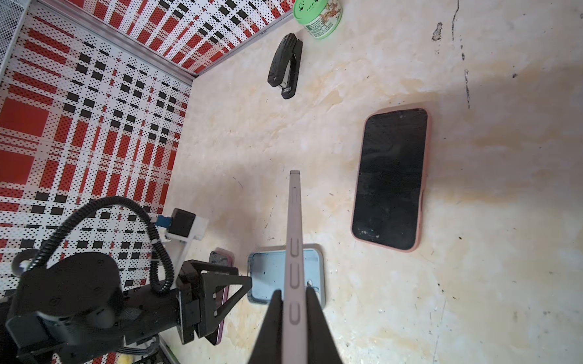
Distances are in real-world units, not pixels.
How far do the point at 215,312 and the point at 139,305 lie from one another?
89 millimetres

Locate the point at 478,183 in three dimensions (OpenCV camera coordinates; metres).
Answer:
(0.175, 0.001, 0.207)

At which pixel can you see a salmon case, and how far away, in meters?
(390, 179), 0.249 meters

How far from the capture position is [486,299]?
189 millimetres

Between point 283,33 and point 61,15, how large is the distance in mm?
609

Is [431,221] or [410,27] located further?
[410,27]

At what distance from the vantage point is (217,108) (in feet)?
1.96

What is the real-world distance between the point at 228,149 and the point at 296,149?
0.21 metres

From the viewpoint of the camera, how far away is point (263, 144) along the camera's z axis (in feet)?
1.42

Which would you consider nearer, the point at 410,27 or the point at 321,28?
the point at 410,27

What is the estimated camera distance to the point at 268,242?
369 millimetres

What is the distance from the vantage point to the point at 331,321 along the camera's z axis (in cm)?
27.4

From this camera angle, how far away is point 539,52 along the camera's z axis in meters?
0.20

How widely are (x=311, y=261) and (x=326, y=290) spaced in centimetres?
3.9

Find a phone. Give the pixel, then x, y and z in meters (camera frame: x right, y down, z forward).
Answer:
[294, 218], at (0.002, 0.018, 0.116)

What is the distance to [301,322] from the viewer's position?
0.07 m

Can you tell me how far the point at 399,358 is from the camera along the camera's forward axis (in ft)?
0.72

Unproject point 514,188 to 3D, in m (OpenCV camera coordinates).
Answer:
(0.192, 0.005, 0.190)

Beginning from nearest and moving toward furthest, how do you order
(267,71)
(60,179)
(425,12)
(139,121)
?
(425,12) → (267,71) → (60,179) → (139,121)
